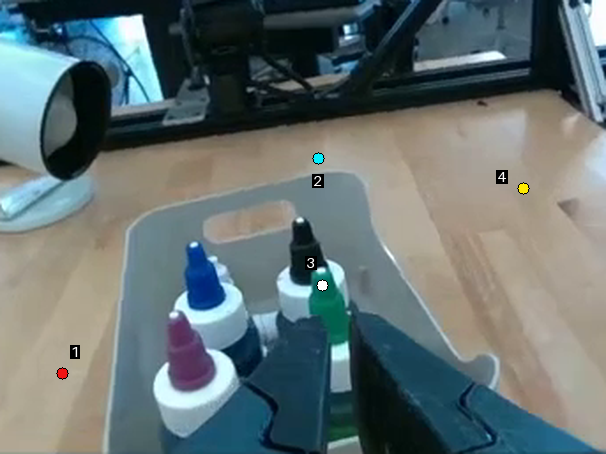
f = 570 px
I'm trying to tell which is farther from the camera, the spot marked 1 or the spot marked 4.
spot marked 4
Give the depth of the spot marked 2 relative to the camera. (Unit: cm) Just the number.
58.8
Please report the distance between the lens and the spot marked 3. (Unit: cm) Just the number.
18.5
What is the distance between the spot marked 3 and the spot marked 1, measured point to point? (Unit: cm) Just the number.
24.1
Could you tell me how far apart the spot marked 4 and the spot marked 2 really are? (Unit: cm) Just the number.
20.2
